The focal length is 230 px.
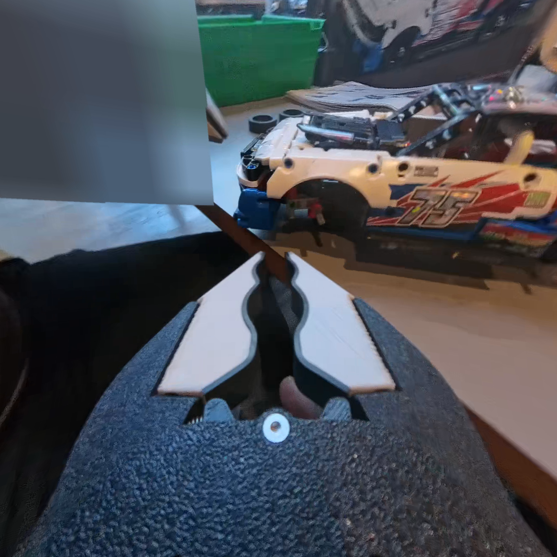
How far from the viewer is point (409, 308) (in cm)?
15.0

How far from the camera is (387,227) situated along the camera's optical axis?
148 millimetres

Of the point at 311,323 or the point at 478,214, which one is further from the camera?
the point at 478,214

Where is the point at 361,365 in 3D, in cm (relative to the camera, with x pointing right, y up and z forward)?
(2.5, -2.6, 7.0)

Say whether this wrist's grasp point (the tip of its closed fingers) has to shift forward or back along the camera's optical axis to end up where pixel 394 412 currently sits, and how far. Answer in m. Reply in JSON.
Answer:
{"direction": "back", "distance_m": 0.094}

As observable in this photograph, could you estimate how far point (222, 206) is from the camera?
0.224m

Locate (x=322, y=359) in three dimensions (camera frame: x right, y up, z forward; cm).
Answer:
(1.3, -2.5, 7.2)

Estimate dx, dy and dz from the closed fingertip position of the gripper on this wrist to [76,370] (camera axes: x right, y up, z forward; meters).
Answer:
(-0.191, -0.101, 0.069)

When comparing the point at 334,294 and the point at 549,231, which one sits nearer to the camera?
the point at 334,294

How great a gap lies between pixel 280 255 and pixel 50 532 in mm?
160

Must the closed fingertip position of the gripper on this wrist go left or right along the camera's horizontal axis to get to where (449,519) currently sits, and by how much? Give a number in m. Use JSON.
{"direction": "right", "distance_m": 0.029}

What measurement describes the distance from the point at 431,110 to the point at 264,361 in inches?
8.16

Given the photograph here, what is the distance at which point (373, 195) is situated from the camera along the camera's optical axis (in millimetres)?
137

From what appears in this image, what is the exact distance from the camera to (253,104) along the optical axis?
0.445 m

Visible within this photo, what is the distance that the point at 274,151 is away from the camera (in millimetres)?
148

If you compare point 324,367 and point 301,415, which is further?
point 301,415

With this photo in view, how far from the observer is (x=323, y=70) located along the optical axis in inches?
20.11

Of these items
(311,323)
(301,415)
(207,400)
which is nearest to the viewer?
(207,400)

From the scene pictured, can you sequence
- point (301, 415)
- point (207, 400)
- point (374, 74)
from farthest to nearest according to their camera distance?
point (374, 74)
point (301, 415)
point (207, 400)

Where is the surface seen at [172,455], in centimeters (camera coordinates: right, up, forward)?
(-2.1, -3.6, 4.7)

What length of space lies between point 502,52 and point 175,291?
0.595 meters

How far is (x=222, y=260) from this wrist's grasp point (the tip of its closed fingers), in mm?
178

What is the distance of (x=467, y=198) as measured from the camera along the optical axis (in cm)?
12.9

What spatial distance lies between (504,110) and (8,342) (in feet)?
1.264

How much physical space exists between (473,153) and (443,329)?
105 mm

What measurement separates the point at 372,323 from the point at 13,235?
182.5 centimetres

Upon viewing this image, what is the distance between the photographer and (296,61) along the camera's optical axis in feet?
1.442
